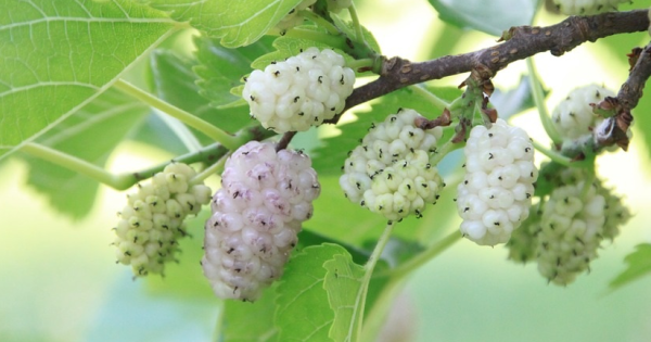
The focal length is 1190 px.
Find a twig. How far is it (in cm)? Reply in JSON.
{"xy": [502, 51], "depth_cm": 17.9}
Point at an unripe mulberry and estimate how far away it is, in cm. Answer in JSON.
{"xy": [256, 218], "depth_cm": 18.1}
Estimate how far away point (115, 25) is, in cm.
17.6
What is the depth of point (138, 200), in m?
0.196
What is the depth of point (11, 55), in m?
0.171
